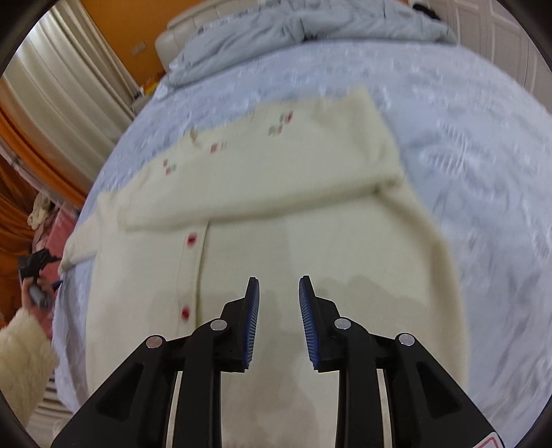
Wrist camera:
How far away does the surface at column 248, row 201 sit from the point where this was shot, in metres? 0.236 m
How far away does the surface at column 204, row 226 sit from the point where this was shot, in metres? 0.236 m
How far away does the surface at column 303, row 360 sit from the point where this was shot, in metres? 0.142 m
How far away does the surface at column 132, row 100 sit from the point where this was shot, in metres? 1.427 m
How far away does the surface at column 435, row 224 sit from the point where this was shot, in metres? 0.154 m
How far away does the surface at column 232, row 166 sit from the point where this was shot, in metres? 0.289 m
